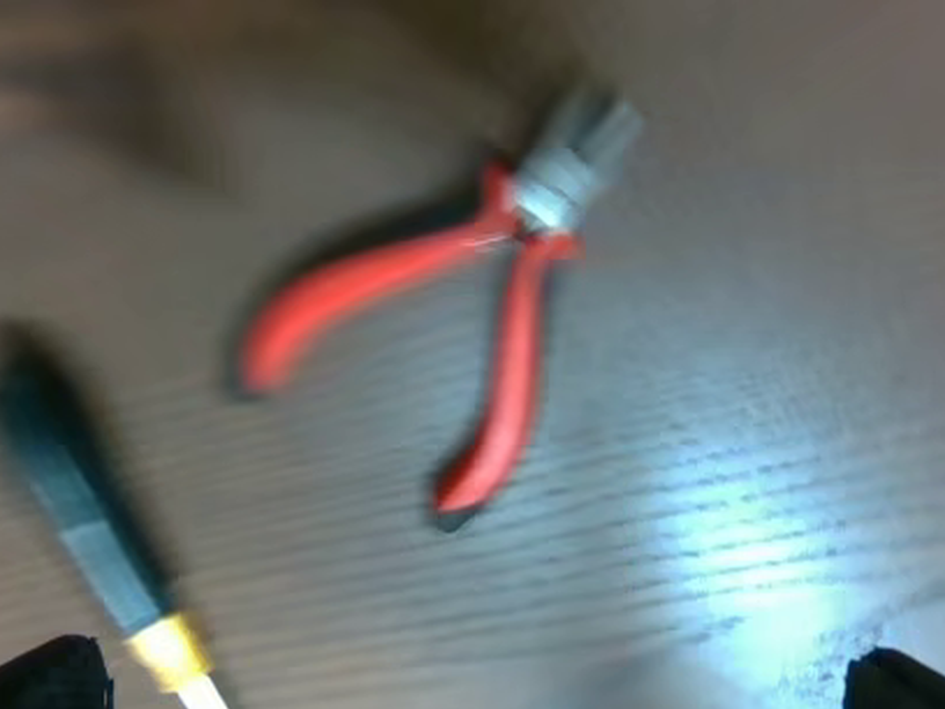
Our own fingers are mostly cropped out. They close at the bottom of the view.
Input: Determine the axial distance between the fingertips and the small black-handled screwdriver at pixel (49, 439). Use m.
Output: I'd say 0.090 meters.
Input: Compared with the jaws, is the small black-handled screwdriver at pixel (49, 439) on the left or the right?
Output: I'm going with left.
